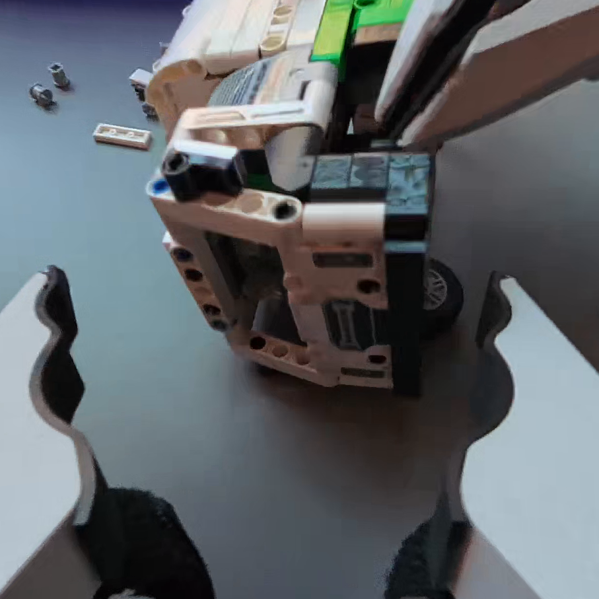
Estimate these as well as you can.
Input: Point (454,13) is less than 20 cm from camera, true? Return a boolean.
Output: True
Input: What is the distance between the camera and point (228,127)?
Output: 12.5 cm
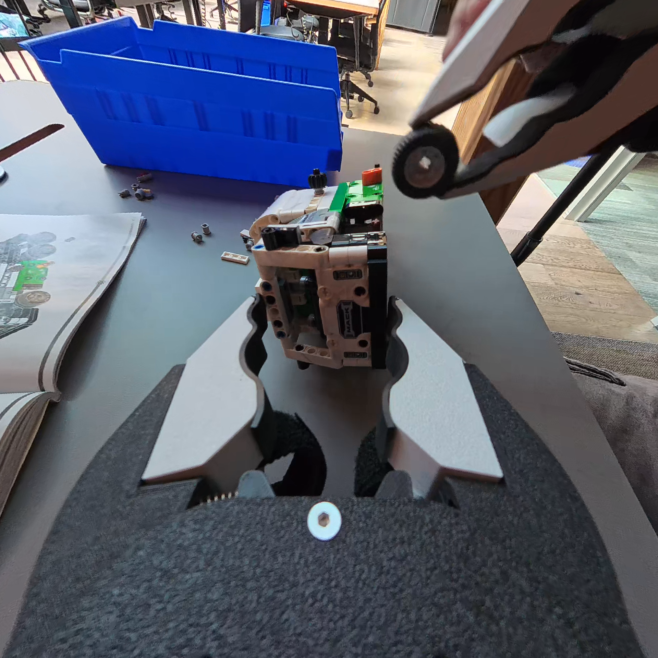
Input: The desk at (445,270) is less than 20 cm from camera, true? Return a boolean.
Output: False
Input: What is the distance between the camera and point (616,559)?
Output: 14.7 cm
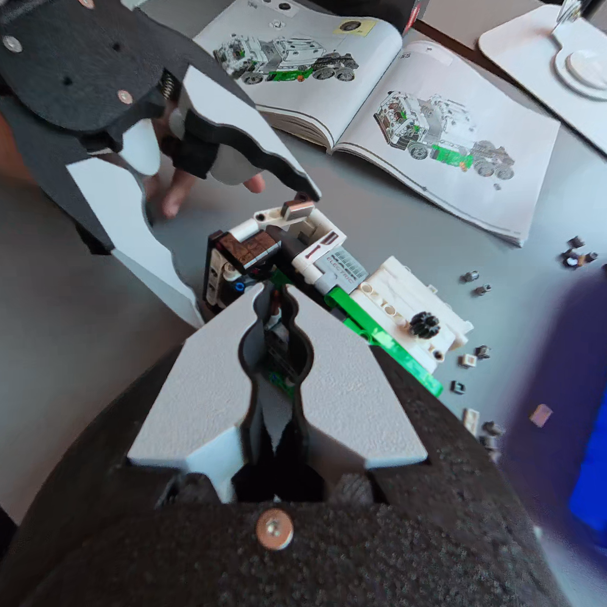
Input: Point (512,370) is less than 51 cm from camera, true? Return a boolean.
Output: True
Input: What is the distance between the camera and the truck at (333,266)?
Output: 15.7 cm
